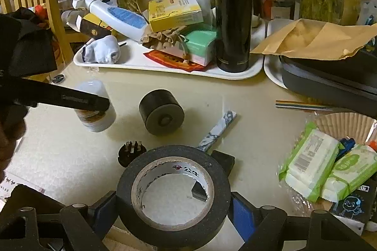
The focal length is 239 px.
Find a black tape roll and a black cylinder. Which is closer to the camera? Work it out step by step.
Black tape roll: at (174, 153), depth ≈ 15.0 cm
Black cylinder: at (162, 112), depth ≈ 31.9 cm
Depths: 15.0 < 31.9
Closer: black tape roll
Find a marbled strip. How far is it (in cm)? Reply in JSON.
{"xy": [218, 131], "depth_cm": 33.5}
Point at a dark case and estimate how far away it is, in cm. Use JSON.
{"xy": [336, 83], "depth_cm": 28.1}
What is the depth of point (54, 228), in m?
0.080
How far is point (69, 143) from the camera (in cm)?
37.1
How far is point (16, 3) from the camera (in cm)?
69.9
